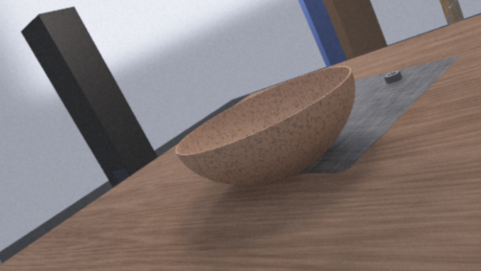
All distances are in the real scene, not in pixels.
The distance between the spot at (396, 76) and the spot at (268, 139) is 27.3 cm.
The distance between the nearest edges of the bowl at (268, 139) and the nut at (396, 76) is 10.8 cm.
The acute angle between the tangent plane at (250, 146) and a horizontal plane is 81°.
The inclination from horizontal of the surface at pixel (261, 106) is 72°.
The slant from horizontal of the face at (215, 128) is 76°.
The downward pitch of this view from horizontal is 12°.
